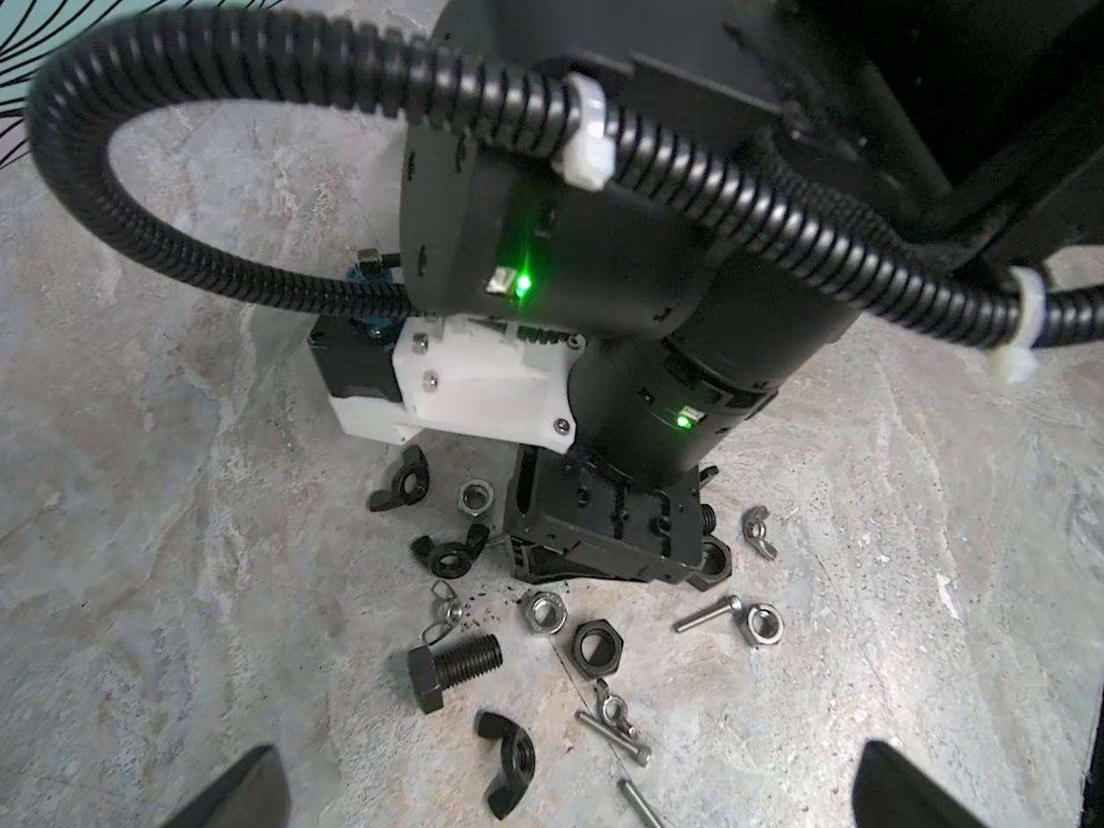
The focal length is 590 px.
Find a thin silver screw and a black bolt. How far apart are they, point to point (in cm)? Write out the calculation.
Thin silver screw: pixel (727, 603), depth ≈ 30.1 cm
Black bolt: pixel (463, 662), depth ≈ 26.9 cm
Difference across the image ≈ 12.9 cm
Depth difference = 30.1 − 26.9 = 3.2 cm
Straight-line distance = √(difference across the image² + depth difference²) = √(12.9² + 3.2²) = 13.3 cm
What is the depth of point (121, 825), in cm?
24.3
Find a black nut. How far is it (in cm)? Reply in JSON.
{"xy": [598, 644], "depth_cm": 29.0}
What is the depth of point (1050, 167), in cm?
10.3
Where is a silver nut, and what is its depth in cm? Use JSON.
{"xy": [475, 497], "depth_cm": 31.9}
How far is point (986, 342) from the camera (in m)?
0.113
